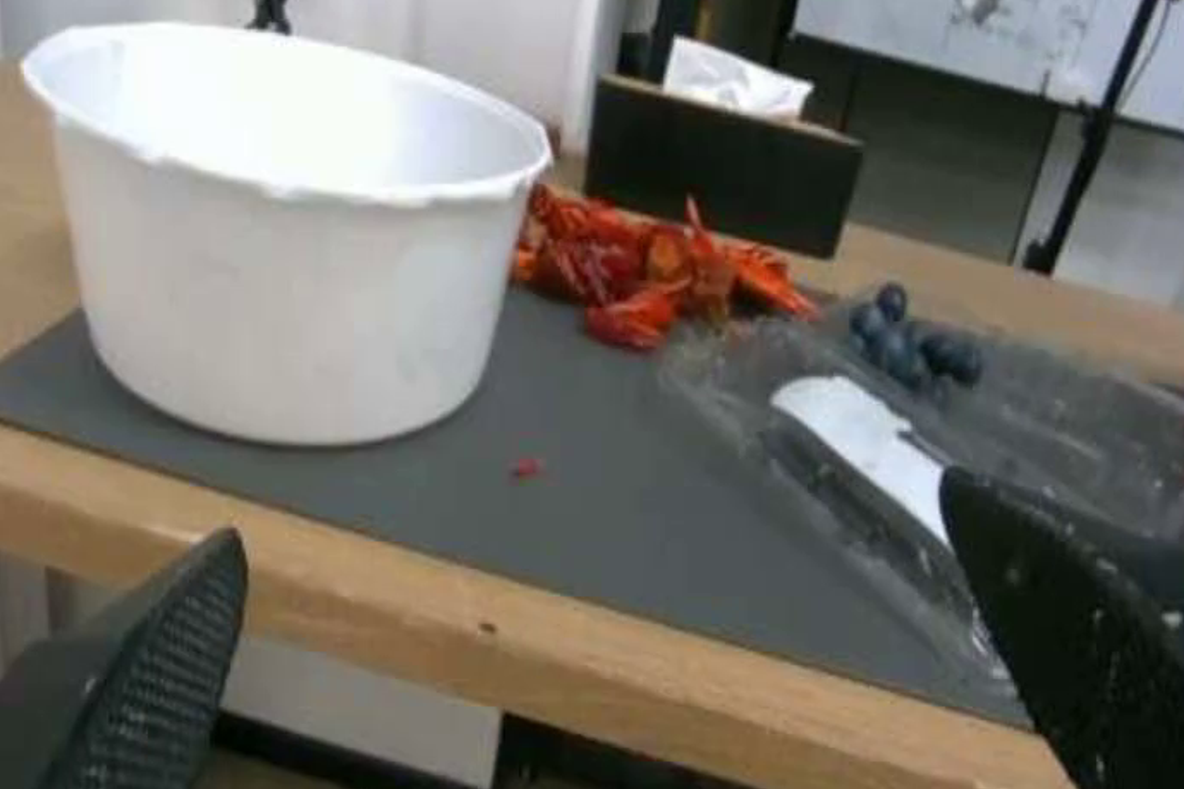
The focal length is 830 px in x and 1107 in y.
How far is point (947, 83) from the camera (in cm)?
248.6
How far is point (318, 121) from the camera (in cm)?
49.8
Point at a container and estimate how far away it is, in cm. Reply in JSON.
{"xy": [292, 207], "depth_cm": 30.2}
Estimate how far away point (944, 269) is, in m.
0.792
